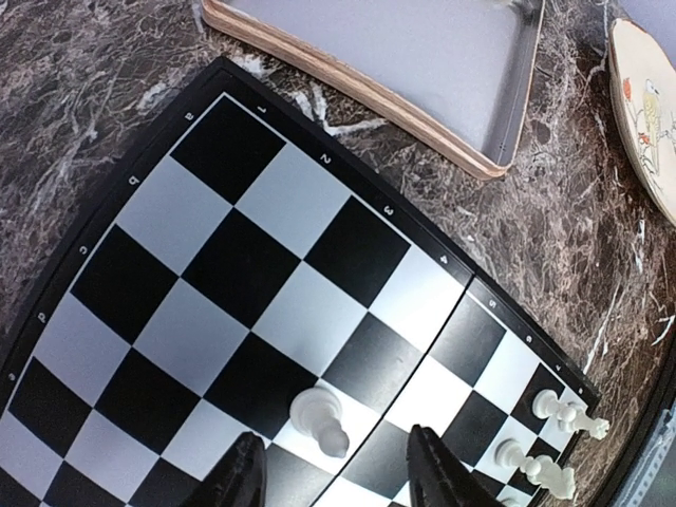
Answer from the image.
Q1. Camera distance of the tray at pixel (442,68)?
A: 114mm B: 169mm
A1. B

Q2. My fingers vs the board at pixel (245,268): how far apart, left to right?
A: left 32mm B: right 32mm
A2. A

Q3. How much lateral travel brings the tool tip in line with the tray at pixel (442,68)?
A: left 57mm B: right 57mm
A3. B

